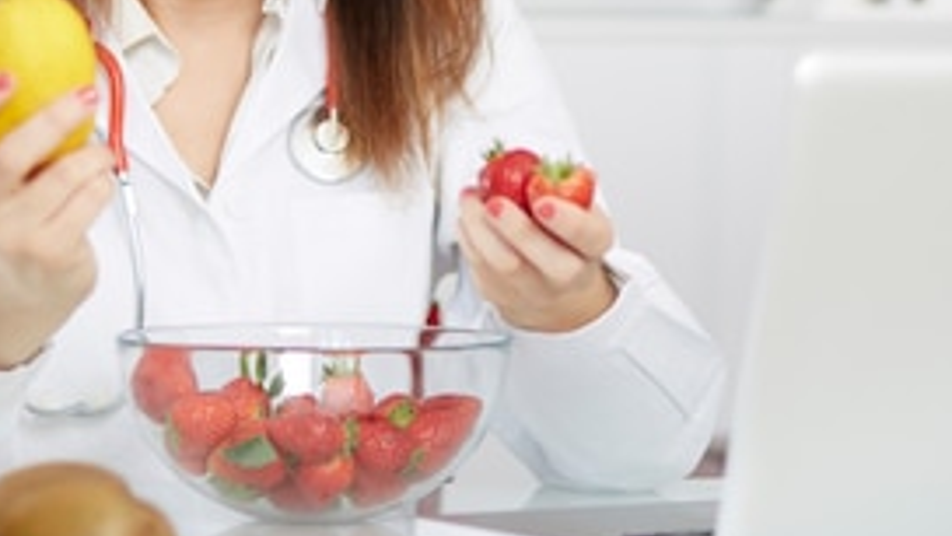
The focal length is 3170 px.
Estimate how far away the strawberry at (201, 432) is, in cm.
147.7
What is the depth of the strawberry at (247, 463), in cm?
149.0
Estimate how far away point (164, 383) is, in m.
1.49
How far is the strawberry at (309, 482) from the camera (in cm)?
150.0
